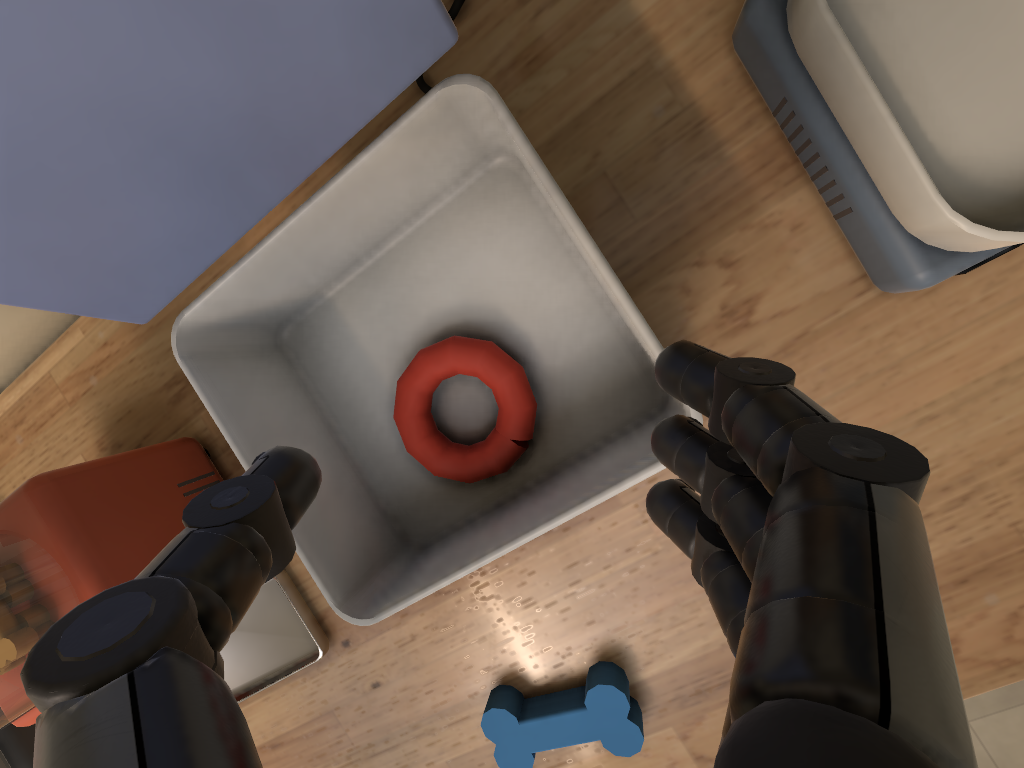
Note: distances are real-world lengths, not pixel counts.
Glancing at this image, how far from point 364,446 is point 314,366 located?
6.6cm

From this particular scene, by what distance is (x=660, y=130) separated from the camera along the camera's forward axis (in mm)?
302

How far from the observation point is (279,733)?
435mm

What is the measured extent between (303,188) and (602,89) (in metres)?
0.24

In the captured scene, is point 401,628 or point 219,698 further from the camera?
point 401,628

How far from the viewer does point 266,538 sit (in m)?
0.10

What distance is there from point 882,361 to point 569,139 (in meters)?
0.25

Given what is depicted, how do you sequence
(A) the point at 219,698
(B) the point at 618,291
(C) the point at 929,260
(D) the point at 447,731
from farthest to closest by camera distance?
(D) the point at 447,731 → (C) the point at 929,260 → (B) the point at 618,291 → (A) the point at 219,698

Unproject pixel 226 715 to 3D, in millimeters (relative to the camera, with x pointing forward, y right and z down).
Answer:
(65, -41, 48)

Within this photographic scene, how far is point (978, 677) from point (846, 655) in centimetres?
41.7

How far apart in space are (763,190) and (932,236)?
98 mm

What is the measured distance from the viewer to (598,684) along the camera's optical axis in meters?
0.33

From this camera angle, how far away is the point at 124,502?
0.32m

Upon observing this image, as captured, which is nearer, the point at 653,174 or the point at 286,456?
the point at 286,456

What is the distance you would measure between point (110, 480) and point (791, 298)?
48.7 centimetres

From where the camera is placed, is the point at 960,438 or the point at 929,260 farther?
the point at 960,438

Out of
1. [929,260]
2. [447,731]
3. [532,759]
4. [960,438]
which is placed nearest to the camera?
[929,260]

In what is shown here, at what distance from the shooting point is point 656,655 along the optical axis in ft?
1.13

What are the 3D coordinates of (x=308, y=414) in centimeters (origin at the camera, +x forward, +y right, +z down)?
(30.4, -13.7, 2.1)

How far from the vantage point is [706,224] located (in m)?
0.30

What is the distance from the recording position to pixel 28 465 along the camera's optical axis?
46.5cm

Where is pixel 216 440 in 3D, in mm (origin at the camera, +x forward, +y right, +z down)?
(410, -268, 51)

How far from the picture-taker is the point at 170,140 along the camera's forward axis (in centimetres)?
16.3
